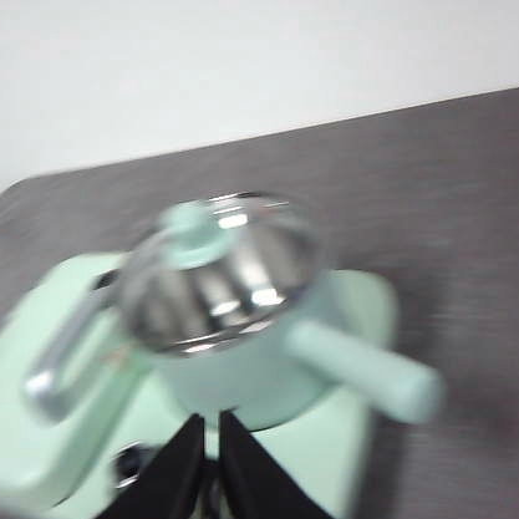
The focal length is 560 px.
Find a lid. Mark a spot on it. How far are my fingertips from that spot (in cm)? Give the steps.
Where the fingertips would meet: at (213, 432), depth ≈ 12.3 cm
Lid: at (225, 261), depth ≈ 36.9 cm
Ahead = object depth - fingertip depth = 36.9 - 12.3 = 24.6 cm
Right of the fingertips ≈ 1.0 cm
Down from the fingertips ≈ -5.3 cm
Distance = √(ahead² + right² + down²) = √(24.6² + 1.0² + (-5.3)²) = 25.2 cm
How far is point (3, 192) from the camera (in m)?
1.086
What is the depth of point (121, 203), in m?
0.843
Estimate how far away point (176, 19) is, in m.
0.761
